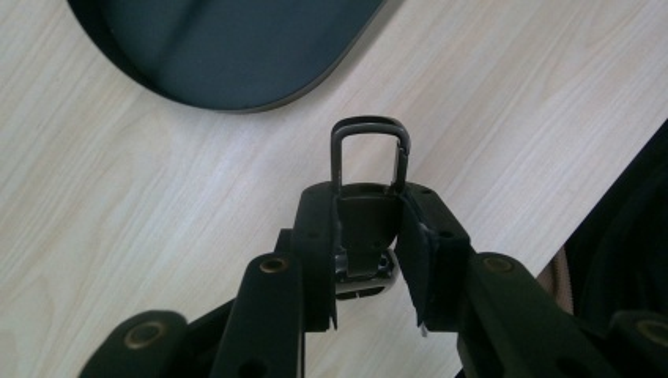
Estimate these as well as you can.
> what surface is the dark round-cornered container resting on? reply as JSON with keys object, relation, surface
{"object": "dark round-cornered container", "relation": "on", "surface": "light wood-grain tabletop"}
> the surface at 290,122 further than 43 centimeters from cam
No.
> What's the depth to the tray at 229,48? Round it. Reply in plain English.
About 19 centimeters from the camera.
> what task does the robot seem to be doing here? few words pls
gripping a carabiner-like metal clip
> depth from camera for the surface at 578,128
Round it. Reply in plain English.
The surface at 578,128 sits about 21 centimeters away.
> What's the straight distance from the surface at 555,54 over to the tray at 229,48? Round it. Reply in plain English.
~19 centimeters
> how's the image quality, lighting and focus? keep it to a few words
evenly lit, slightly soft and grainy
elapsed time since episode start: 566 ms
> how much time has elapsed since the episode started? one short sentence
566 ms have elapsed since the episode started.
